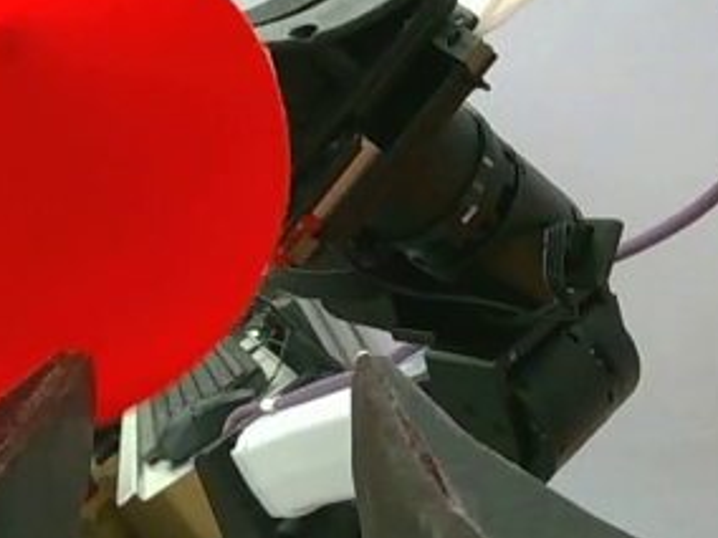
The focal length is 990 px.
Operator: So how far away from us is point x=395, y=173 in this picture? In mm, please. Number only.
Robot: 303
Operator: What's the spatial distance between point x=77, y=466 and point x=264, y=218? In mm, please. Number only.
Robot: 45
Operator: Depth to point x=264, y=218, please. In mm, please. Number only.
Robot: 149
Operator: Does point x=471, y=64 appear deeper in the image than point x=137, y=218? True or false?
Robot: true
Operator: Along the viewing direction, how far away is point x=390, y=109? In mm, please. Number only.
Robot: 299
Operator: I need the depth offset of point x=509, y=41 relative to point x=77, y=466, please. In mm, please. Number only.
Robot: 580
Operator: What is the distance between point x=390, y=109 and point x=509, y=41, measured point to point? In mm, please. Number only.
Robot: 442
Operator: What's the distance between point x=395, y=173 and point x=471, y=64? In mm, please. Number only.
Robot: 39
